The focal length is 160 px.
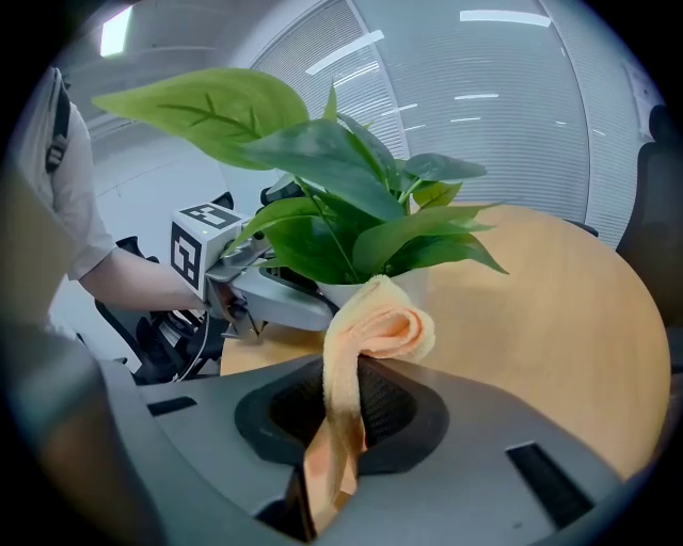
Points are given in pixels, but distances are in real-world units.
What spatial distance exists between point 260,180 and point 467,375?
1.877 metres

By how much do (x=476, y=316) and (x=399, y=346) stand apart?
137 millimetres

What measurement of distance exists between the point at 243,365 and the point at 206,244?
0.171 metres

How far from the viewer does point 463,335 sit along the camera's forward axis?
0.146 metres

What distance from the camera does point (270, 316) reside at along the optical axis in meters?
0.132

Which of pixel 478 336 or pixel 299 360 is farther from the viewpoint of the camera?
pixel 478 336

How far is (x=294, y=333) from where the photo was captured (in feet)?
0.724

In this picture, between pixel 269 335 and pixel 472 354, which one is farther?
pixel 269 335

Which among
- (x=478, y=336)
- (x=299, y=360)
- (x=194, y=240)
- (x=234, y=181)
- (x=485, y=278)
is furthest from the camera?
(x=234, y=181)

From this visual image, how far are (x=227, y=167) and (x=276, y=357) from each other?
7.790 feet

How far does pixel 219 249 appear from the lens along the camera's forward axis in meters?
0.134

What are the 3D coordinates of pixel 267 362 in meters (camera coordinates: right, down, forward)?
(-0.102, 0.118, 0.186)

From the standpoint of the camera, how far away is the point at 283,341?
0.694 feet

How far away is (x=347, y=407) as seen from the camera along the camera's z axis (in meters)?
0.084

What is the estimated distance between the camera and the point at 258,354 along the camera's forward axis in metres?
0.199

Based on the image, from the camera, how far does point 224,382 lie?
0.061 meters

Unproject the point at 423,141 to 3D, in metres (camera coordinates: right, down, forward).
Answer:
(0.424, -0.708, 0.673)
